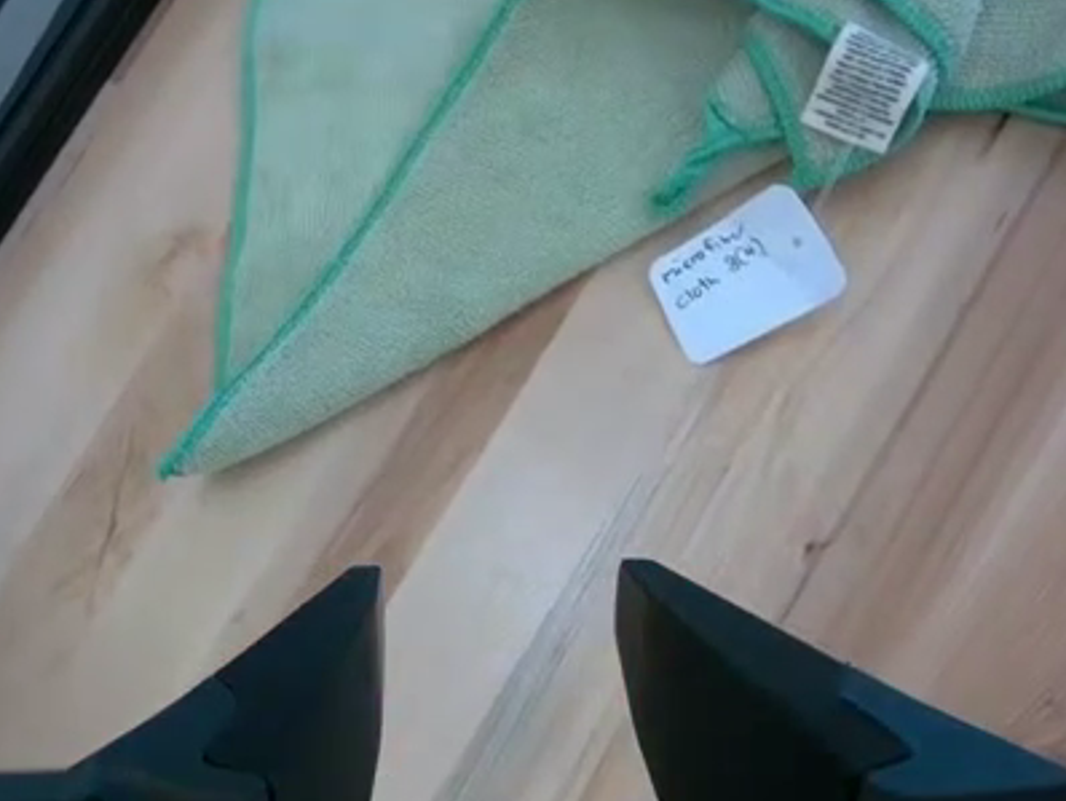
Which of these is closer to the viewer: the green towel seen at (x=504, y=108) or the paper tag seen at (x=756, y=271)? the paper tag
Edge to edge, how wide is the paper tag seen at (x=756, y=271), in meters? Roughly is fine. approx. 0.05 meters
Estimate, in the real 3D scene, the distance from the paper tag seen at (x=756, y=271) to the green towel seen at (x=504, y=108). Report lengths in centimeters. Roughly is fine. approx. 10 centimeters
